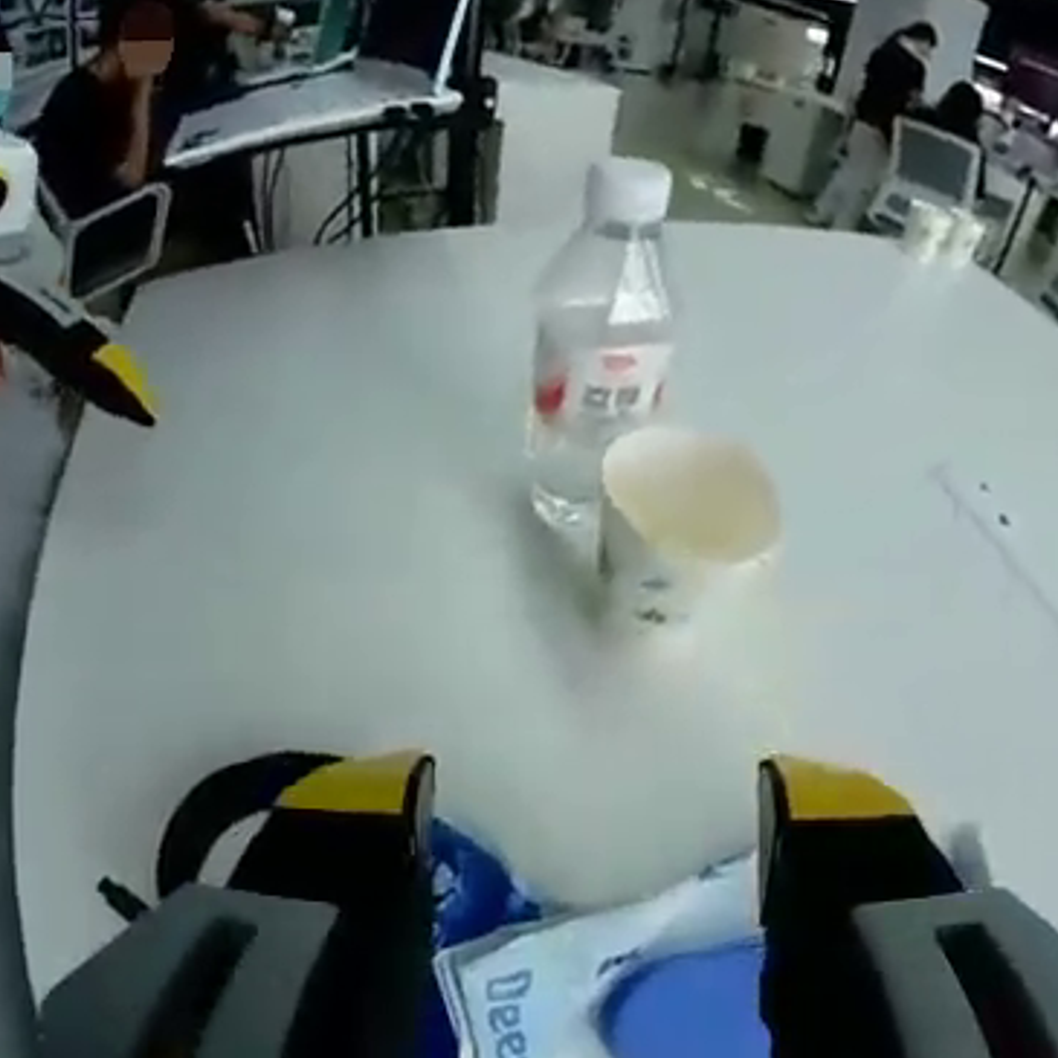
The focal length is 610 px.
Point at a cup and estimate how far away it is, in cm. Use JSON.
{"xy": [685, 497], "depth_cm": 22.5}
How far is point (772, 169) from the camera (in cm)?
383.7
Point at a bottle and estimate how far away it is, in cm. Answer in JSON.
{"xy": [601, 302], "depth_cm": 22.4}
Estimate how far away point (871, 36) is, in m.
3.35
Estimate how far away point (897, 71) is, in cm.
241.4
